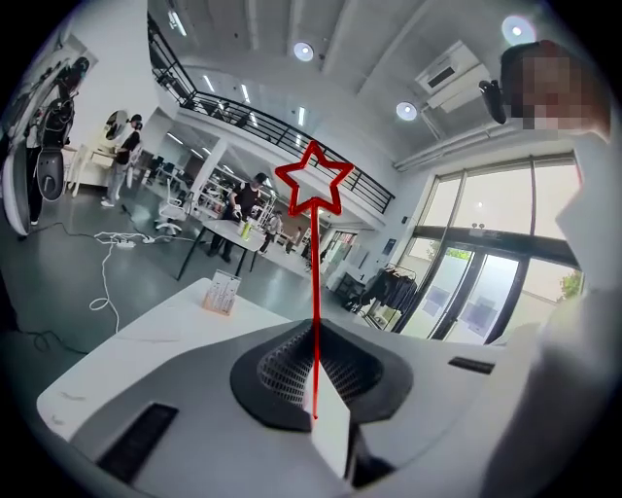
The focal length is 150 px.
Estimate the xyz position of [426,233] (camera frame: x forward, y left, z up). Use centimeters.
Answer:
(295.7, -264.7, 33.8)

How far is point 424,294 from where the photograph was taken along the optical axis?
8.025ft

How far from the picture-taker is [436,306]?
2.109m

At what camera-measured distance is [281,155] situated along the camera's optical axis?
334.7 cm

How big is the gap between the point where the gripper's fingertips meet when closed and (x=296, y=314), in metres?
2.277

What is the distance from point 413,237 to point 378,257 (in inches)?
40.66

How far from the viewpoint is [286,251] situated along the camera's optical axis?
5.215 m

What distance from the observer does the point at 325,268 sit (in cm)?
527.5

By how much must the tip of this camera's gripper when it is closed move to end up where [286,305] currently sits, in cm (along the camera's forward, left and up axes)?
(212.0, 43.5, -86.2)

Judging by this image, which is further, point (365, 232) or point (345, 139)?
point (365, 232)

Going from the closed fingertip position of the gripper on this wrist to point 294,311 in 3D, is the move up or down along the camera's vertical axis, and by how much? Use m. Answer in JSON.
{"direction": "down", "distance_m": 0.947}

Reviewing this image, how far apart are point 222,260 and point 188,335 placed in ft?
7.849

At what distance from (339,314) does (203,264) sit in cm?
265.5

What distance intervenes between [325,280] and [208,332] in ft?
14.767

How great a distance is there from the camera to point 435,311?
2085mm

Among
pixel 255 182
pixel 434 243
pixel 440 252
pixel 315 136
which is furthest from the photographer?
pixel 315 136

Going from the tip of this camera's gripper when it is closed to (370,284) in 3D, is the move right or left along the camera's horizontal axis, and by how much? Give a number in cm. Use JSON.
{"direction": "right", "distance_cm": 130.4}

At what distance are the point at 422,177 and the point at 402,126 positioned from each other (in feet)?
5.732

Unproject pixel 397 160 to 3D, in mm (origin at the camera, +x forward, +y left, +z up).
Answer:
(4098, -2825, 2917)

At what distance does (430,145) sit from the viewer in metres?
3.248

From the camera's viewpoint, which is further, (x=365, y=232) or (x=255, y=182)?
(x=365, y=232)

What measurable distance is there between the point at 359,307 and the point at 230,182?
466.7 cm

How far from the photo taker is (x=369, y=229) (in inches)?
182.26

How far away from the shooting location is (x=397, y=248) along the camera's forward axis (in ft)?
10.847

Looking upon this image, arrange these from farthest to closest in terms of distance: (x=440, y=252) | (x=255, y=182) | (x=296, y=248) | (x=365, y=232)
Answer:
(x=296, y=248) > (x=365, y=232) > (x=440, y=252) > (x=255, y=182)

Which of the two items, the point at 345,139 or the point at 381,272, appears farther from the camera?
the point at 345,139

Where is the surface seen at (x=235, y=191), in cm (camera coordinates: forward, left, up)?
(208.0, 121.8, 90.1)
